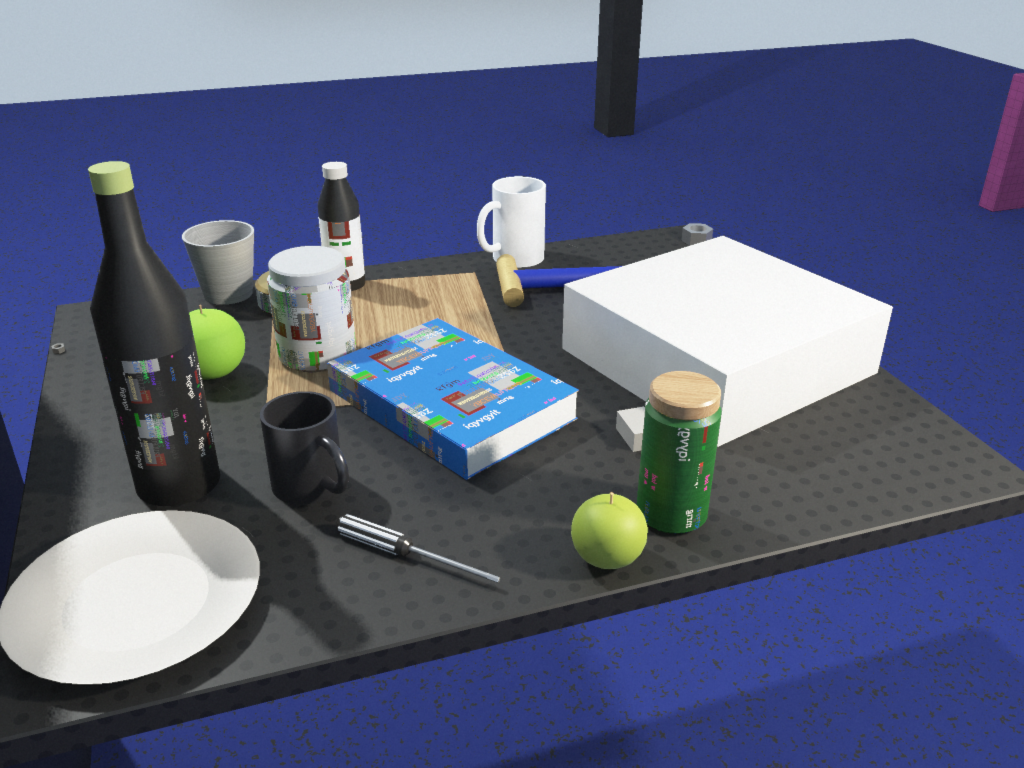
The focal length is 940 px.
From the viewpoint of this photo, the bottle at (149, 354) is 77.3 centimeters away.
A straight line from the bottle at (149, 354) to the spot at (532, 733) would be 97.8 centimeters long.
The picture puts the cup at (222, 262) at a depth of 116.9 centimeters.
